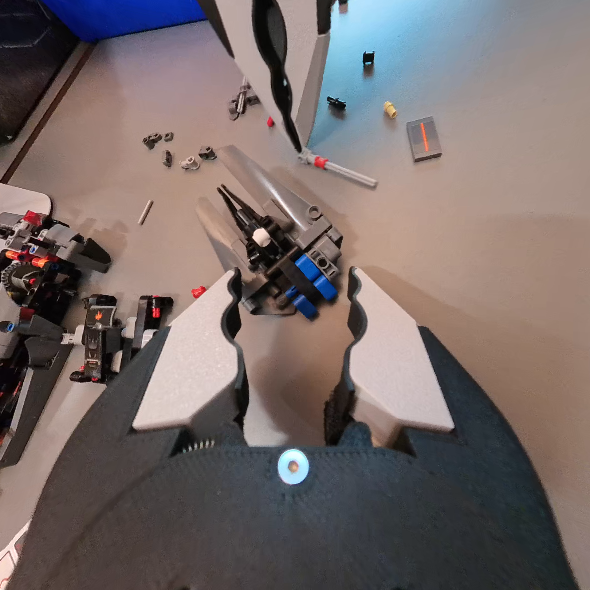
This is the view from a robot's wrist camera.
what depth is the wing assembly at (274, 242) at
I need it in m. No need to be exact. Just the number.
0.14

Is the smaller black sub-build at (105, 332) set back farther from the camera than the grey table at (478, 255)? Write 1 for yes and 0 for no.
1

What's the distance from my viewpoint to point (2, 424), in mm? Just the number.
186

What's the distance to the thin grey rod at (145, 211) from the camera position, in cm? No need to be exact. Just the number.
22

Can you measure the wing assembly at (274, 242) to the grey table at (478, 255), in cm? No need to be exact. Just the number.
11

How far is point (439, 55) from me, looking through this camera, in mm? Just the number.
182

